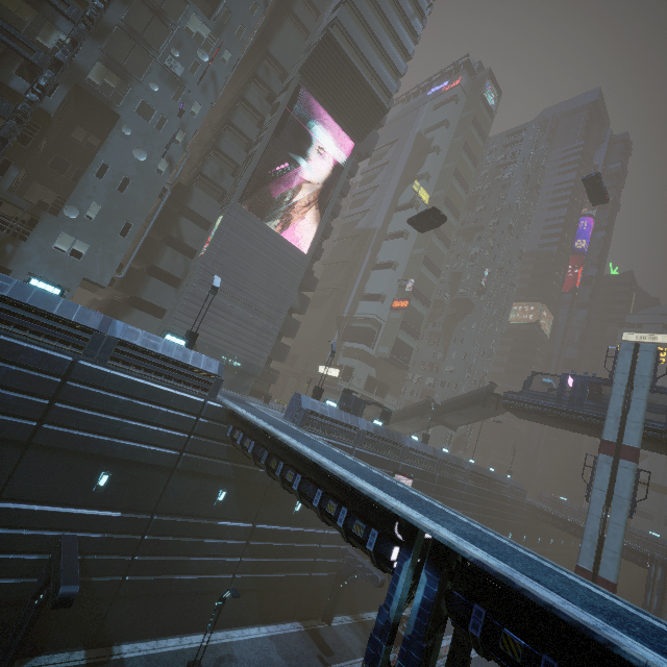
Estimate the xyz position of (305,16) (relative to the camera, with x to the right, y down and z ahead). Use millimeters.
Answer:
(-2948, -33870, 35594)

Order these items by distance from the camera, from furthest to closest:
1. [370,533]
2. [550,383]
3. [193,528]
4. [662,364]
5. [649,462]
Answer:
[662,364]
[649,462]
[550,383]
[193,528]
[370,533]

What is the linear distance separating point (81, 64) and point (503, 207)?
70562 millimetres

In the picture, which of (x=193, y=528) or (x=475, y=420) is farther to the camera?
(x=475, y=420)

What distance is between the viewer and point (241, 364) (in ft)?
100

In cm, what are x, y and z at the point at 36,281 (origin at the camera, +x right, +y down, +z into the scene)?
(-1310, -228, 1473)

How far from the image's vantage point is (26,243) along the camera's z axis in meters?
22.2

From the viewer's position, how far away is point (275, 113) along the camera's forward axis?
103 feet

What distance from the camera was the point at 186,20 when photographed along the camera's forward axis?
2717cm

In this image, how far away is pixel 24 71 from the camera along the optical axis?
71.1 feet

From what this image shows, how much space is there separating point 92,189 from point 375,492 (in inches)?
1100

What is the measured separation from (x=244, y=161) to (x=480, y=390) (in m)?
33.3

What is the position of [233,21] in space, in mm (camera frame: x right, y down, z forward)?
(-8818, -27654, 29547)

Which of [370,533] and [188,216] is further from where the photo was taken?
[188,216]

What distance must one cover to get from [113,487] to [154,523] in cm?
285

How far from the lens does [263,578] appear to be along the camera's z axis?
67.5 ft

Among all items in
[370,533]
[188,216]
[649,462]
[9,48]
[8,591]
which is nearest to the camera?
[370,533]

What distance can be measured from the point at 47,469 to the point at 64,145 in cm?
2582

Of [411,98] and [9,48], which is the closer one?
[9,48]

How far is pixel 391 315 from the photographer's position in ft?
178

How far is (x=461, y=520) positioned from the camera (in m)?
10.9

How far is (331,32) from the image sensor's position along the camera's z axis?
30688 mm

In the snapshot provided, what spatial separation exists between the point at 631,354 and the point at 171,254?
38446mm
